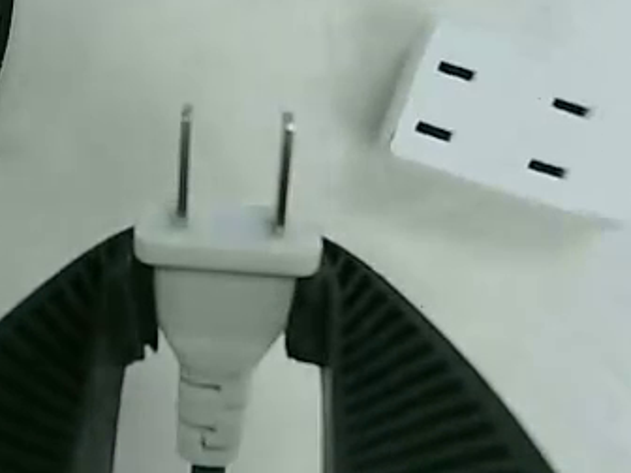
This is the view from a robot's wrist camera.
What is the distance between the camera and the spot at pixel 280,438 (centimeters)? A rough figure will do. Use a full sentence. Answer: The distance from the camera to the spot at pixel 280,438 is 20 centimeters.
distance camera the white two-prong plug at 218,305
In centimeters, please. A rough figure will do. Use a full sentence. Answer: The distance between the camera and the white two-prong plug at 218,305 comes out to 12 centimeters.
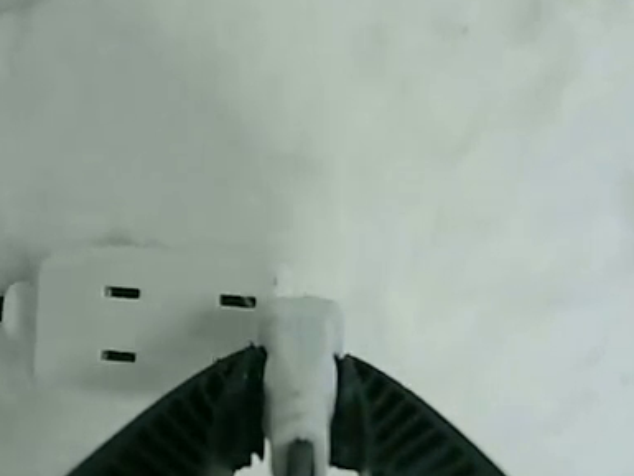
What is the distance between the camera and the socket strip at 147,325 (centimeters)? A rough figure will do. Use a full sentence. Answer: The distance from the camera to the socket strip at 147,325 is 15 centimeters.
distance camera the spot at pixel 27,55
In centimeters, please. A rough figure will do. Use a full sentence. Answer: The distance between the camera and the spot at pixel 27,55 comes out to 16 centimeters.
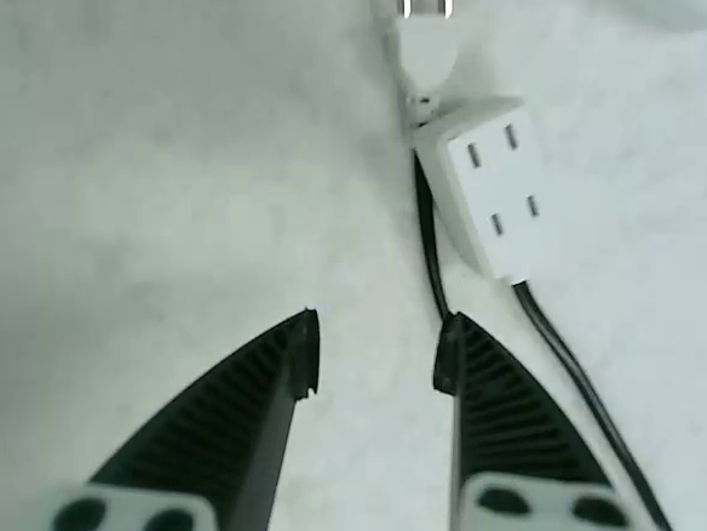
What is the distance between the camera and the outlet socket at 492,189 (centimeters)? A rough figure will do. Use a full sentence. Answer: The distance from the camera to the outlet socket at 492,189 is 15 centimeters.
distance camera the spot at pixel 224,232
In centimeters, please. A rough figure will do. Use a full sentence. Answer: The distance between the camera and the spot at pixel 224,232 comes out to 17 centimeters.
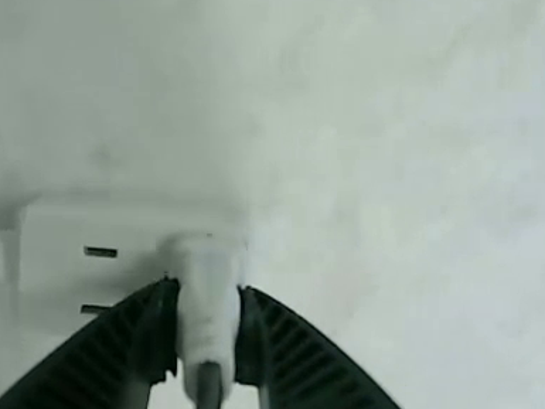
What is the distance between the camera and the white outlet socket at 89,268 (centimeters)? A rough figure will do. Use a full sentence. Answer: The distance from the camera to the white outlet socket at 89,268 is 14 centimeters.
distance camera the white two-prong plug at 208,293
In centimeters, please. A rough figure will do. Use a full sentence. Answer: The distance between the camera and the white two-prong plug at 208,293 comes out to 12 centimeters.
